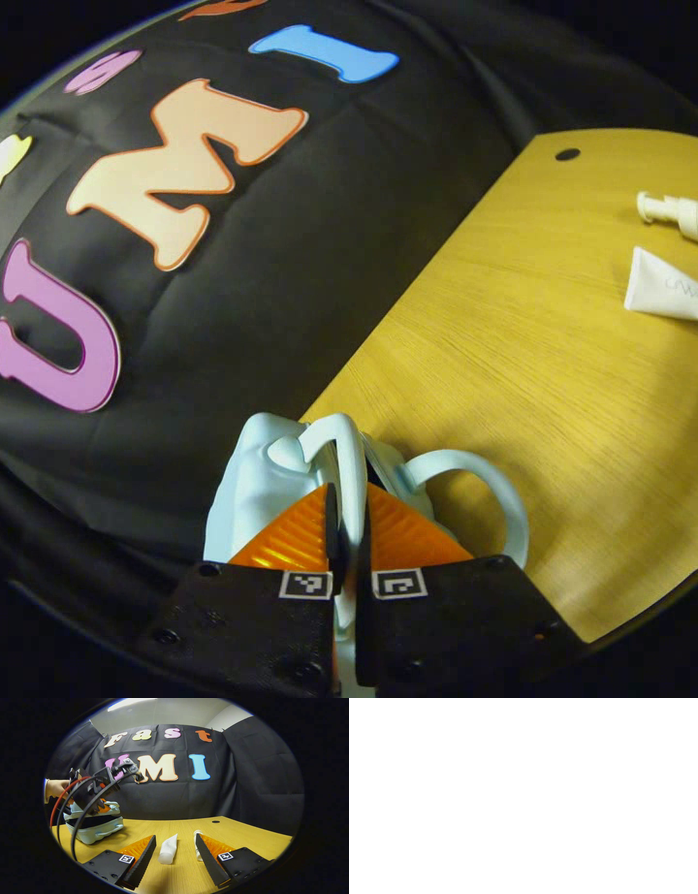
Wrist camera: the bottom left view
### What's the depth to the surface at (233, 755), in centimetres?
~85.4 cm

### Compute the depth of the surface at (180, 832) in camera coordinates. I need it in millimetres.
~434 mm

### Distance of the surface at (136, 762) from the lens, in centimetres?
~75.6 cm

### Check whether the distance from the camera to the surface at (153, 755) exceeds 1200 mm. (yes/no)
no

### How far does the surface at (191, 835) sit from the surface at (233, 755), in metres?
~1.229 m

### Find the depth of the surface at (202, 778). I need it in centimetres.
~81.3 cm

